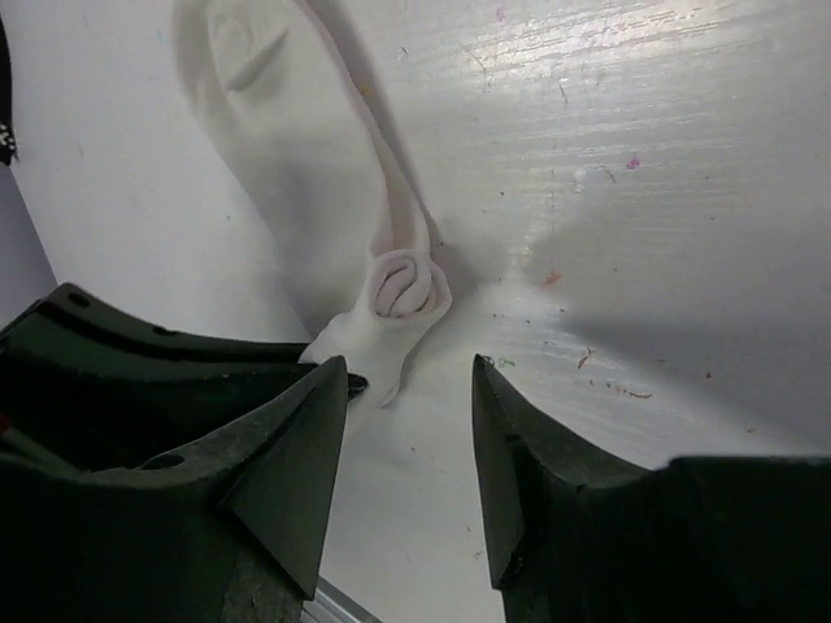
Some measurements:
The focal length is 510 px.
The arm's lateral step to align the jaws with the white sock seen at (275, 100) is 5.5 cm to the left.
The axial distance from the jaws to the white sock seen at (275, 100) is 11.1 cm.
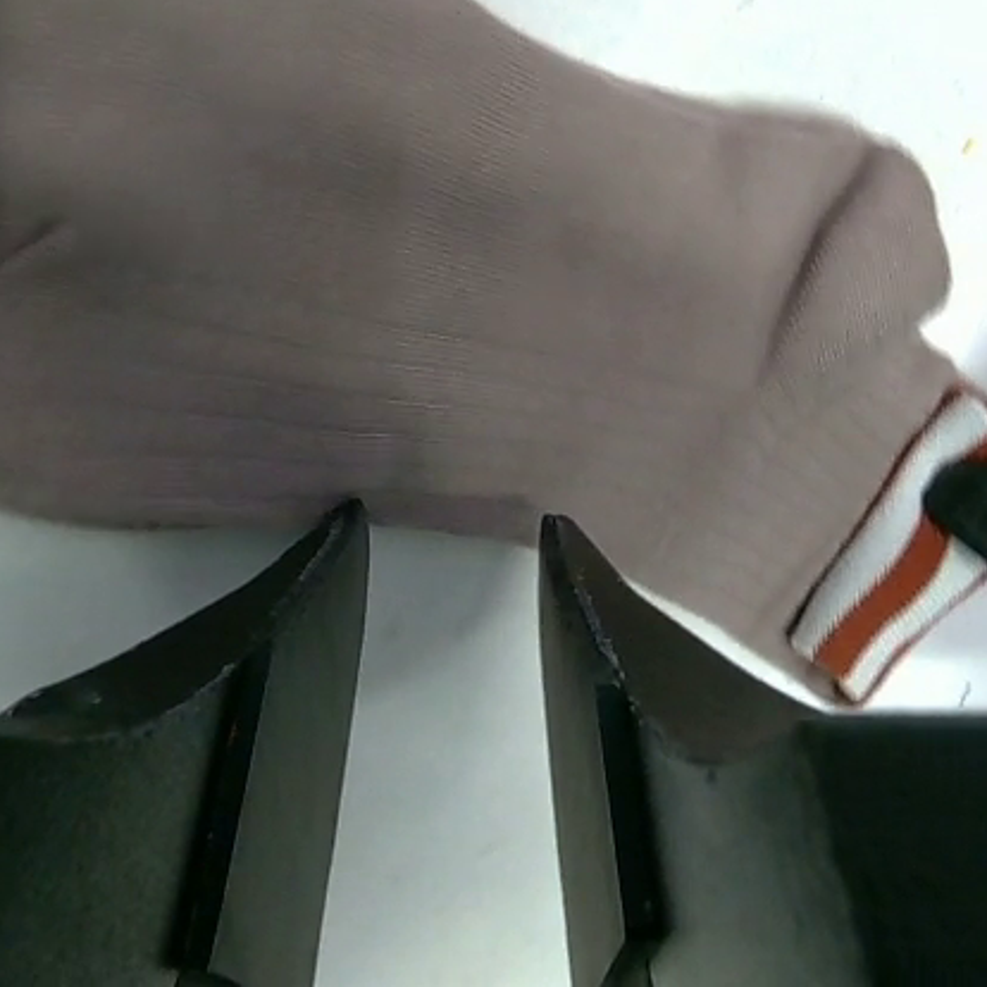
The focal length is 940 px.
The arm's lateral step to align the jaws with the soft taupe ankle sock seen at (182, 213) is 3.4 cm to the left.
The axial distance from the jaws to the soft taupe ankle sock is 1.6 cm.
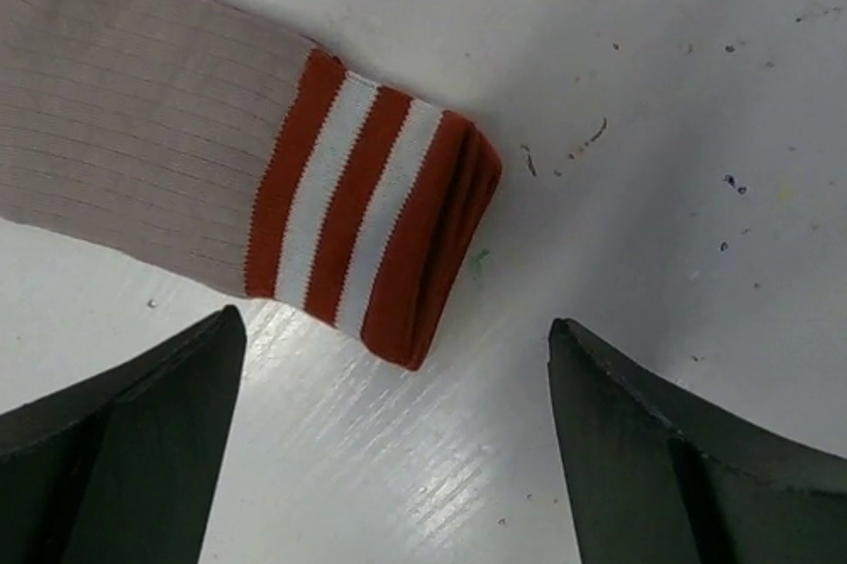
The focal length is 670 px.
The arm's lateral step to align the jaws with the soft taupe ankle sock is 9.7 cm to the left.
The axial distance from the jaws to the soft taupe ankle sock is 7.9 cm.
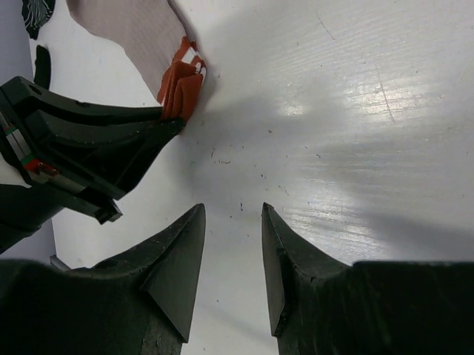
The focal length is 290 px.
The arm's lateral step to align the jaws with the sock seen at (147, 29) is 9.4 cm to the left.
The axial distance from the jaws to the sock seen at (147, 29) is 21.9 cm.
